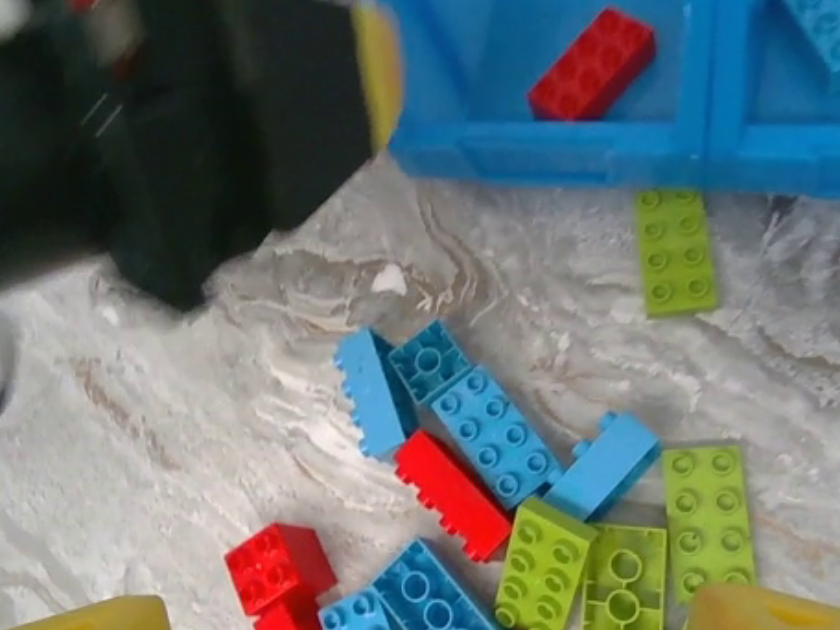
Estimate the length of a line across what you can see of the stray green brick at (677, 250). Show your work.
Physical size ≈ 3.2 cm
Endpoints: (638, 256), (709, 246)
Size in the image = √((709 - 638)² + (256 - 246)²) = 72 px
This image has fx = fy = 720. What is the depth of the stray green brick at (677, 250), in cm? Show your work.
Depth = focal length · physical size / size in the image = 720 · 3.2 / 72 = 32.0 cm
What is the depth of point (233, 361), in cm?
42.2
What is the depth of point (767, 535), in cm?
29.5
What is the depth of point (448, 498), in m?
0.317
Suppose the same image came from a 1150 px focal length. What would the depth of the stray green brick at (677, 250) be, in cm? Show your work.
Depth = focal length · physical size / size in the image = 1150 · 3.2 / 72 = 51.1 cm
